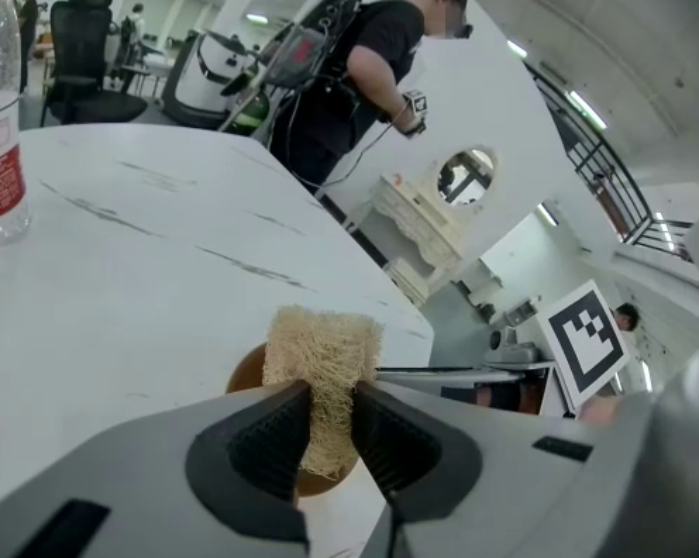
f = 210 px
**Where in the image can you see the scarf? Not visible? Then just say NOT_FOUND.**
NOT_FOUND

**Give me the depth of the sponge. Answer in inches. Roughly is fine. Write numbers in words. Not visible? Then just say NOT_FOUND.**
four inches

